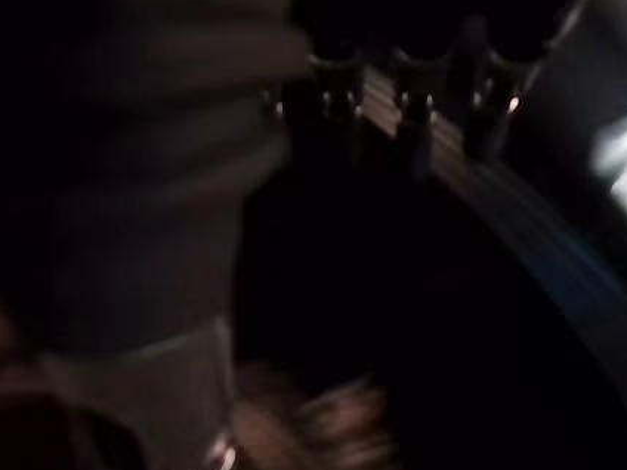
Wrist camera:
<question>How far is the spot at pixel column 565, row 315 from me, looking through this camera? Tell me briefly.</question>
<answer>Somewhere near 4.9 inches.</answer>
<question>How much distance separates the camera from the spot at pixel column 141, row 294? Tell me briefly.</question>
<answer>Around 2.5 inches.</answer>
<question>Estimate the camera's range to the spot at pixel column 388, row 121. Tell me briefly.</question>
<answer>Somewhere near 6.1 inches.</answer>
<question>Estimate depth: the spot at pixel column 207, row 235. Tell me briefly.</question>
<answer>Around 2.5 inches.</answer>
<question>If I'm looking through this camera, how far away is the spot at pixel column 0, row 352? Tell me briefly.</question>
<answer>Roughly 5.8 inches.</answer>
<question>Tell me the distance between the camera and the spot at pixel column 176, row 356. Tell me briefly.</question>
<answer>It's roughly 2.7 inches from the lens.</answer>
